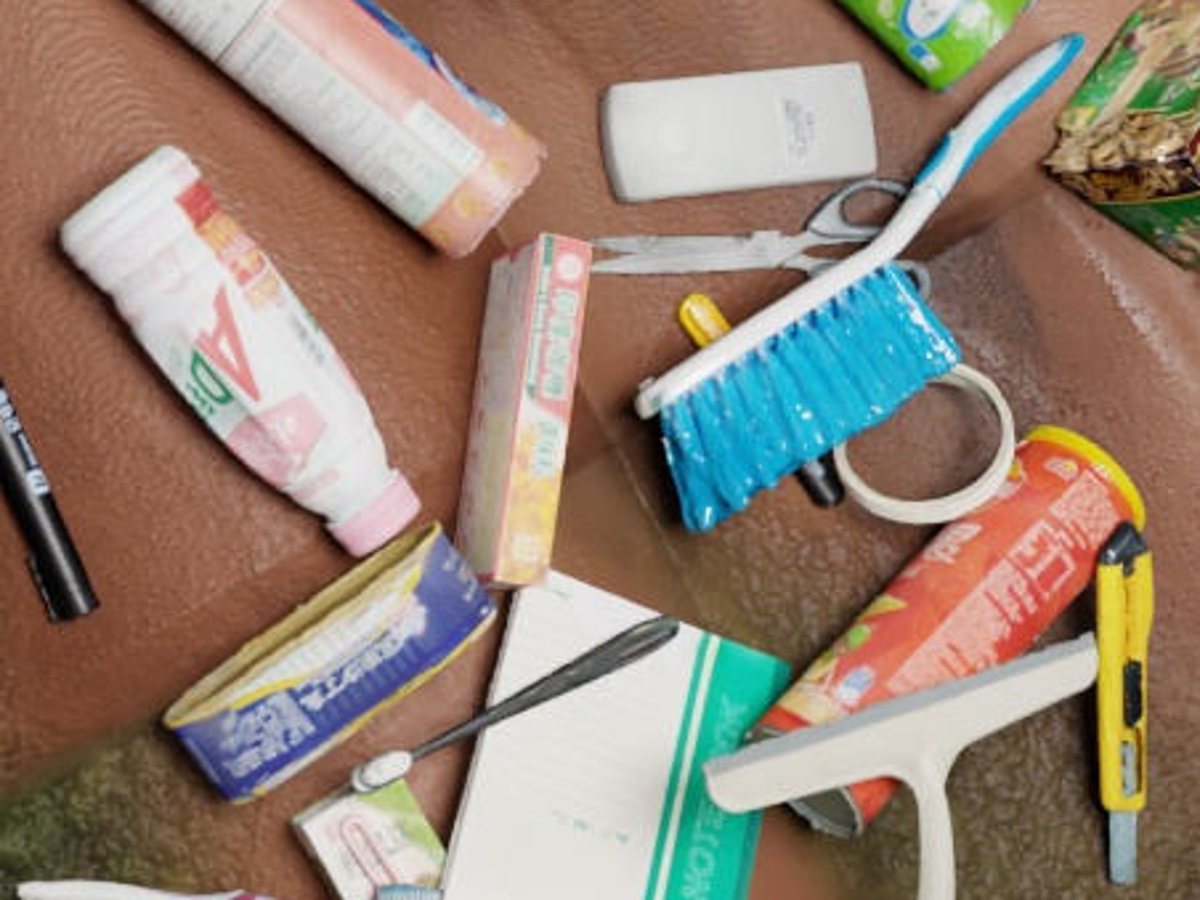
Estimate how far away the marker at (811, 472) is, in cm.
116.7
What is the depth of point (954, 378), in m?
1.15
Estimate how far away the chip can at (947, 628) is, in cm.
114.3
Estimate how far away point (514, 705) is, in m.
1.07
